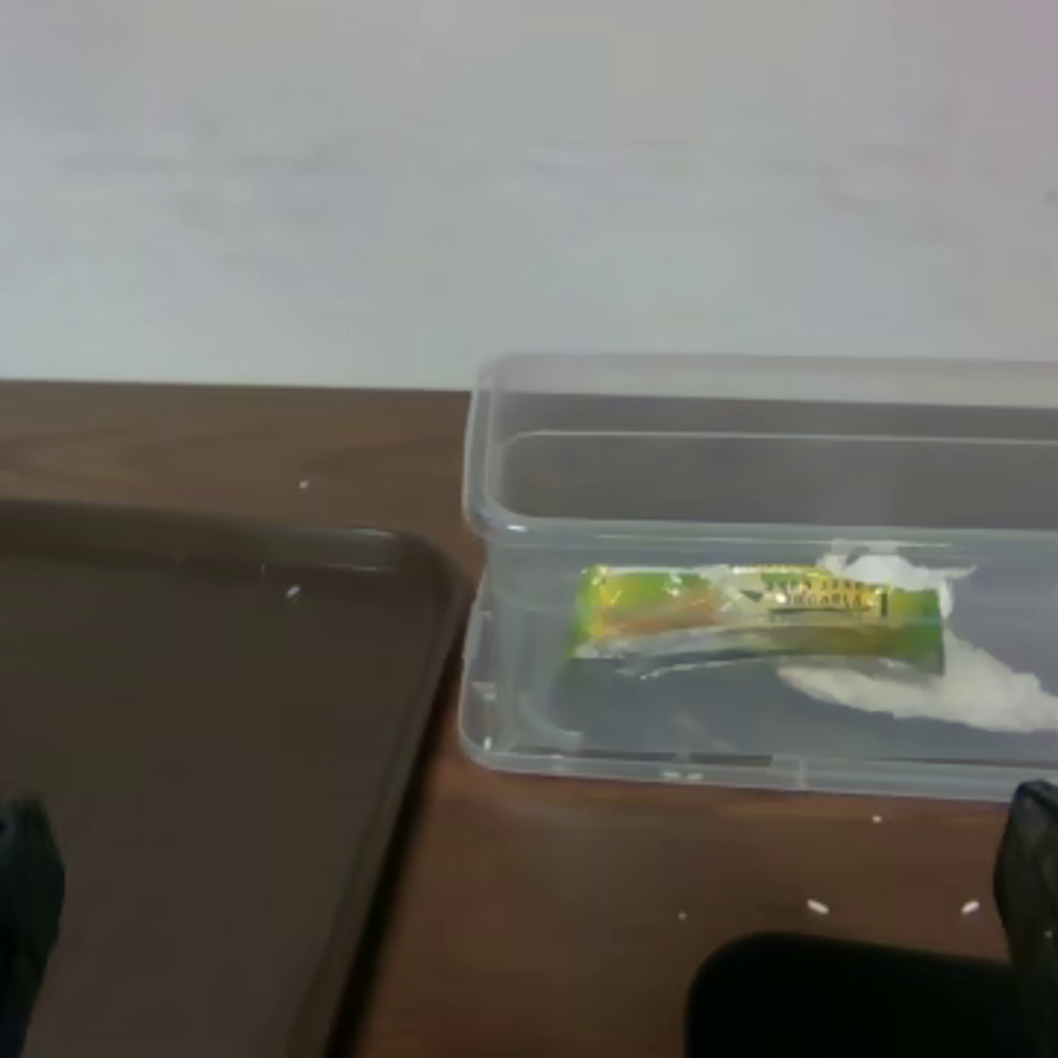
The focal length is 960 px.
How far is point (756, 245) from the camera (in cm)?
55.1
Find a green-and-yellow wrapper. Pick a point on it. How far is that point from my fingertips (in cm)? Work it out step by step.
Where the fingertips would meet: at (506, 874), depth ~ 9.5 cm
Green-and-yellow wrapper: at (715, 612), depth ~ 34.5 cm
Ahead = object depth - fingertip depth = 34.5 - 9.5 = 25.0 cm
Right of the fingertips ~ 7.5 cm
Down from the fingertips ~ -0.3 cm
Total distance = sqrt(ahead**2 + right**2 + down**2) = sqrt(25.0**2 + 7.5**2 + (-0.3)**2) = 26.1 cm
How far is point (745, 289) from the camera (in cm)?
56.5
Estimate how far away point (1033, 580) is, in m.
0.35
